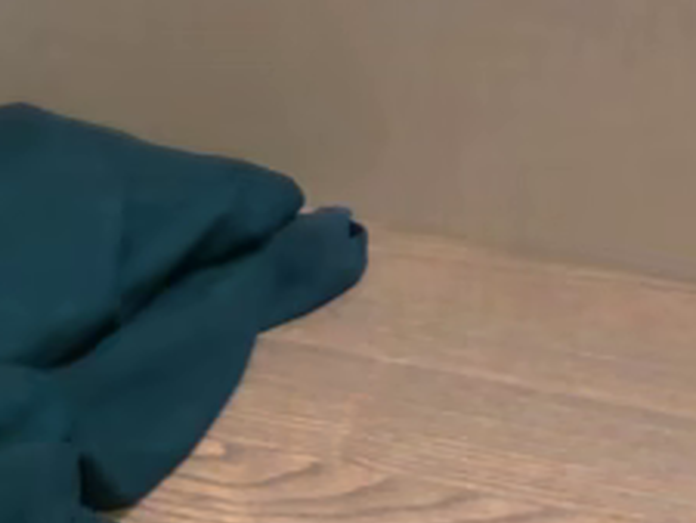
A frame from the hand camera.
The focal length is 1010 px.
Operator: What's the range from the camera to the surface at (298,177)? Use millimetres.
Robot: 615 millimetres.
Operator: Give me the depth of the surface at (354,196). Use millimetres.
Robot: 614 millimetres.
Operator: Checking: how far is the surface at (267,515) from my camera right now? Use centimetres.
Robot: 36.4 centimetres.
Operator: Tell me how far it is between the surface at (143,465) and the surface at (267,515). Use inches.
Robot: 1.9 inches.
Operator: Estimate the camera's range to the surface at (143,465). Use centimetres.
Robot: 36.5 centimetres.
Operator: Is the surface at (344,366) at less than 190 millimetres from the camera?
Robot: No.
